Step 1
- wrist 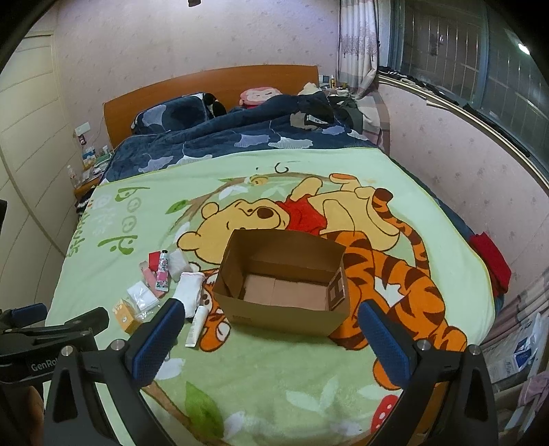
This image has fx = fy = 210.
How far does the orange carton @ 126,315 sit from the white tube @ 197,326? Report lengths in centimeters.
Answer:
19.7 cm
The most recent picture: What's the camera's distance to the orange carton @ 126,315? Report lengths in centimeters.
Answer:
41.3 cm
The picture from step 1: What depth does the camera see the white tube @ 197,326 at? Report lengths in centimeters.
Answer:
43.1 cm
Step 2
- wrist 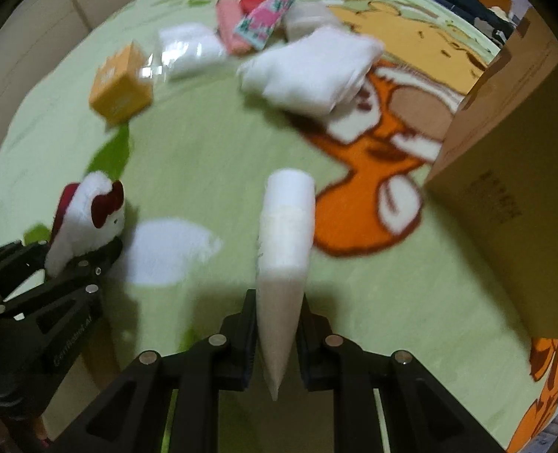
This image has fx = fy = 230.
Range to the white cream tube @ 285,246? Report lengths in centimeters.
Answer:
10.2 cm
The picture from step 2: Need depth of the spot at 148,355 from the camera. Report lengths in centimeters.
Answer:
6.1 cm
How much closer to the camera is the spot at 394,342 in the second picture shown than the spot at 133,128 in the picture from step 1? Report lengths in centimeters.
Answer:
117.6 cm
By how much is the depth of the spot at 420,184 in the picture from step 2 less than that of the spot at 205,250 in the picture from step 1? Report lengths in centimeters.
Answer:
46.1 cm
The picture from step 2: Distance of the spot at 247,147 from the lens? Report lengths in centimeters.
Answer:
14.8 cm
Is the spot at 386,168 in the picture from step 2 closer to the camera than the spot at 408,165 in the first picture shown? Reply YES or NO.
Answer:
YES
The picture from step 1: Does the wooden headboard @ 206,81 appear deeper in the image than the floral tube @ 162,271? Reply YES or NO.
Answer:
YES
